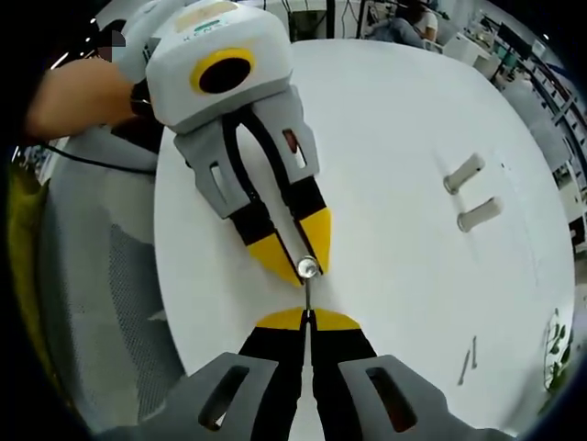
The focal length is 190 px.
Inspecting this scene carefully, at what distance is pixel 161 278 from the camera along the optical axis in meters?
0.17

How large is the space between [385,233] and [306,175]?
4.39 inches

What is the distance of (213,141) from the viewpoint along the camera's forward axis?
99 millimetres

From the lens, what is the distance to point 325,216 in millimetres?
127

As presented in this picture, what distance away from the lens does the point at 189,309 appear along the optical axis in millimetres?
165

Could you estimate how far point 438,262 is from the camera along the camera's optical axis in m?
0.17

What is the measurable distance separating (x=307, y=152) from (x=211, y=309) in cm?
16.8

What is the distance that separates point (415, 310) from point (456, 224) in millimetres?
117

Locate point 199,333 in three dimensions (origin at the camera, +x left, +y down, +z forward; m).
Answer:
(0.107, 0.112, 0.158)

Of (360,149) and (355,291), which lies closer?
(355,291)

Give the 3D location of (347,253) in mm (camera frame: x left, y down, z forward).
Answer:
(-42, 27, 179)

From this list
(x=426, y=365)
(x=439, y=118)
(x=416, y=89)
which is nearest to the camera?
(x=426, y=365)

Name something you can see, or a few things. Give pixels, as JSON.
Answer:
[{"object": "cotter pin", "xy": [309, 292]}]

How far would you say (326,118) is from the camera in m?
0.23

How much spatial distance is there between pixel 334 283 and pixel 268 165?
5.67 inches

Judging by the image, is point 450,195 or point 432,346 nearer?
point 432,346

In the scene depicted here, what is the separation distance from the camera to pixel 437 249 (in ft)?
0.58

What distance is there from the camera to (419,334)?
0.15m
